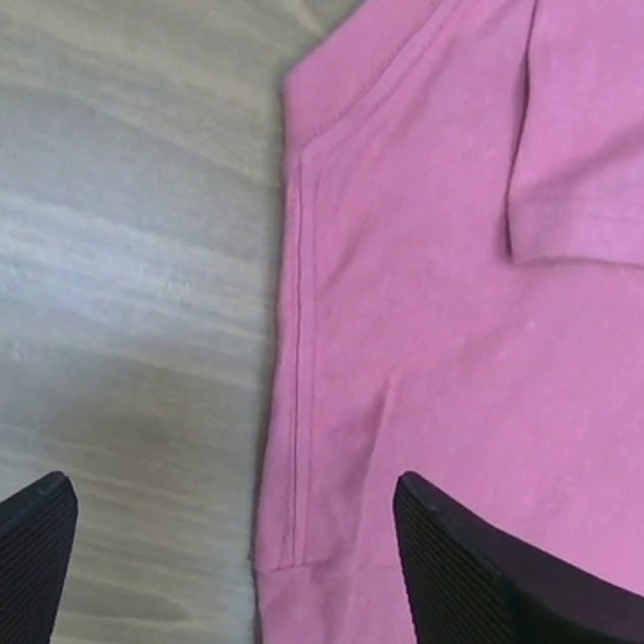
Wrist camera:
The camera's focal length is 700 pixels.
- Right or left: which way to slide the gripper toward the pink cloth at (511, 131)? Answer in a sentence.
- Aligning the TCP with the pink cloth at (511, 131) requires a shift to the right.
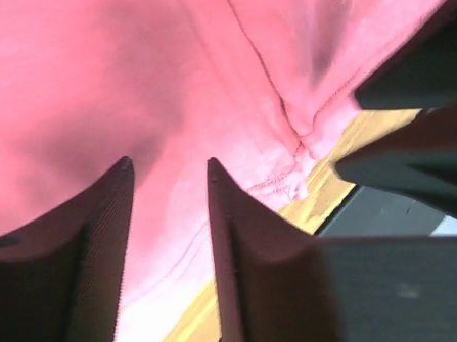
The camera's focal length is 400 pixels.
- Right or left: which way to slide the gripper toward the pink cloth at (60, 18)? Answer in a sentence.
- Aligning the TCP with the pink cloth at (60, 18) requires a shift to the left.
